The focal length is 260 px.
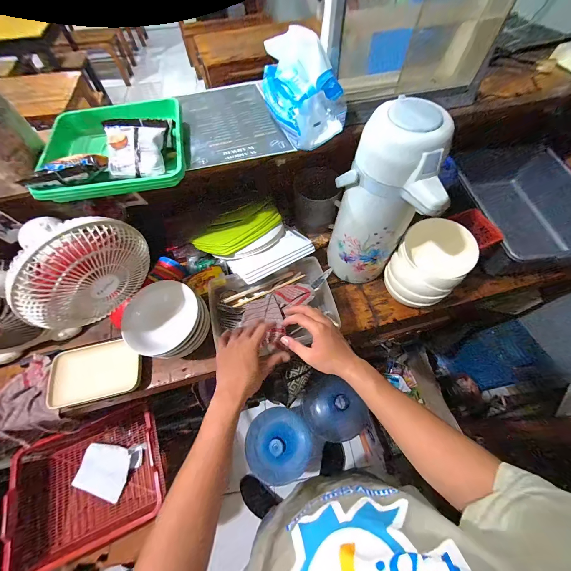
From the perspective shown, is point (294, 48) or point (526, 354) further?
point (526, 354)

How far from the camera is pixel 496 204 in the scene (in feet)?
2.905

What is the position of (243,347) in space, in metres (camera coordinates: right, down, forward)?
(-0.074, 0.111, 0.459)

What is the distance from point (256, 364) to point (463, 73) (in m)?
0.732

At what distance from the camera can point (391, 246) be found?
0.582 m

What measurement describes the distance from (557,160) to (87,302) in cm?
117.0

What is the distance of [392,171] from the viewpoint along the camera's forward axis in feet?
1.312

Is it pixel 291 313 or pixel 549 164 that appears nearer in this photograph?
pixel 291 313

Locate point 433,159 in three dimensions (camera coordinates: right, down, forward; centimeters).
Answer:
(21.4, -18.2, 37.0)

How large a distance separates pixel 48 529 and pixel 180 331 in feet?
2.461

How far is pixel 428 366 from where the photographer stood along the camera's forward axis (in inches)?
45.99

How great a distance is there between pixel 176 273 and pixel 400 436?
57.4 cm

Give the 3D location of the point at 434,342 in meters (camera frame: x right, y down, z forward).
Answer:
(0.806, 0.306, 1.389)

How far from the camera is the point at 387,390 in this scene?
0.408 m

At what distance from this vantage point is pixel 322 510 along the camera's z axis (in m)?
0.384

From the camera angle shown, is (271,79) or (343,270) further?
(343,270)

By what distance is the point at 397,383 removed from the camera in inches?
50.42

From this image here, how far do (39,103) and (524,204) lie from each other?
2.653 meters

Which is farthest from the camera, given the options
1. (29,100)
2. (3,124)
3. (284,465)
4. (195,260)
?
(29,100)

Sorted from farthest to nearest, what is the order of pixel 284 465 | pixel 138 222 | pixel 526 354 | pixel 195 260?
pixel 526 354, pixel 284 465, pixel 195 260, pixel 138 222

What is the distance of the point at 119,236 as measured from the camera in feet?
1.431

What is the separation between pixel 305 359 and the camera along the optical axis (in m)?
0.453

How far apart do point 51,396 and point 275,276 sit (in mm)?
552
